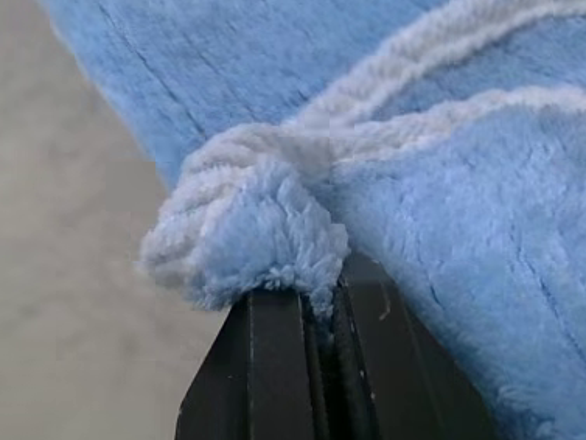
3D dist the spot at 341,349 to the spot at 136,361: 6 centimetres.
measured distance the spot at 554,90 to the spot at 342,314: 6 centimetres.
farther item, the spot at 341,349 vs the spot at 136,361: The spot at 136,361.
distant one of the spot at 554,90, the spot at 342,314: The spot at 554,90.
farthest of the spot at 390,372 and the spot at 80,19: The spot at 80,19.
camera-to-spot at 19,342 distance: 12 centimetres.
